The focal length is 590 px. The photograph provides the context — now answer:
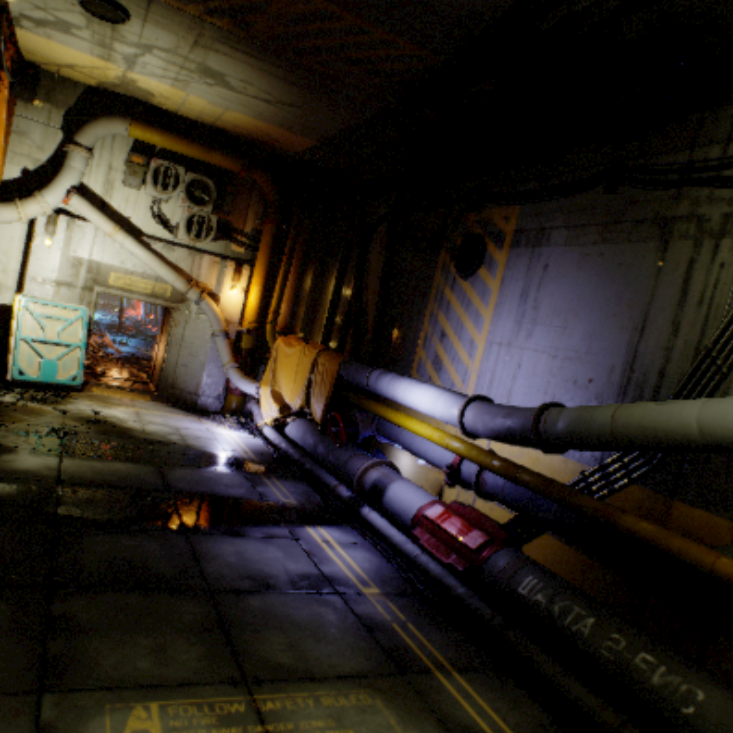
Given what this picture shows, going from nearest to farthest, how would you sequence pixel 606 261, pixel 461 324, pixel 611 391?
pixel 611 391
pixel 606 261
pixel 461 324

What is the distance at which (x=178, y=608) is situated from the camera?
218 inches

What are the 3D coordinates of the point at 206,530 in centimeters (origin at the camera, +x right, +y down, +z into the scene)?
(-209, 214, 758)

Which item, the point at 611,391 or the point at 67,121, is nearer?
the point at 611,391

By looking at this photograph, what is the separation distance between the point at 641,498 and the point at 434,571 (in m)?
2.60

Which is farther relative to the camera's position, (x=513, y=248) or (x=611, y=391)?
(x=513, y=248)

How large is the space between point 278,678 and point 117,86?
44.0 feet

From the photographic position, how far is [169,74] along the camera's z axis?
12.1 m

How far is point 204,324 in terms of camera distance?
51.3 ft

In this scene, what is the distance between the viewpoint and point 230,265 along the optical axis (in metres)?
15.5

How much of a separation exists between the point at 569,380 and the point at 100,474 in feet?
22.8

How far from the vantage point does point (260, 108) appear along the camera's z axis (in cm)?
1281

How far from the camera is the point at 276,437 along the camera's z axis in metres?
13.2

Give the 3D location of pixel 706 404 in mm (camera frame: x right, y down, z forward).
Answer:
(2987, 342, 5325)

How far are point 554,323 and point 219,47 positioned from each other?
24.0 feet

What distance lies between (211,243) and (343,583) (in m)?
11.2

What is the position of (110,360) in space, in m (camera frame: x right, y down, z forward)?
(-8.55, -0.20, 19.42)

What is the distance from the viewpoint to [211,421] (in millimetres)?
14591

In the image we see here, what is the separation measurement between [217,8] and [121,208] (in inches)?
277

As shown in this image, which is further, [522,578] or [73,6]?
[73,6]

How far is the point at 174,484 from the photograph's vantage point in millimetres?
9112

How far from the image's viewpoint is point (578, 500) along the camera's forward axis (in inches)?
253

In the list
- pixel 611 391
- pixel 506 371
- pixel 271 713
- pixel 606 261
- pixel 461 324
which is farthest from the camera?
pixel 461 324
